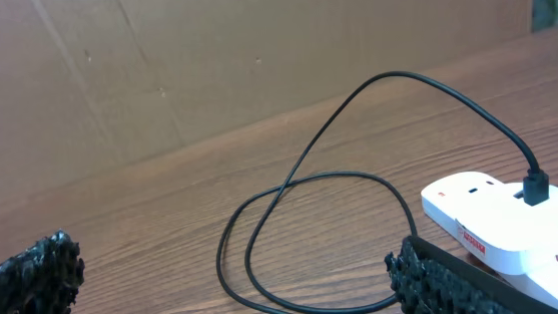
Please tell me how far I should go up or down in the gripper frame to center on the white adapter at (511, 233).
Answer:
Down: 7.7 cm
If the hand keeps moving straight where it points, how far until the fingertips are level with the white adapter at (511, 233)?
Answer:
~9.4 cm
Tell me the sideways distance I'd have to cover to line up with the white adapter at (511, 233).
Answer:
Right: 17.6 cm
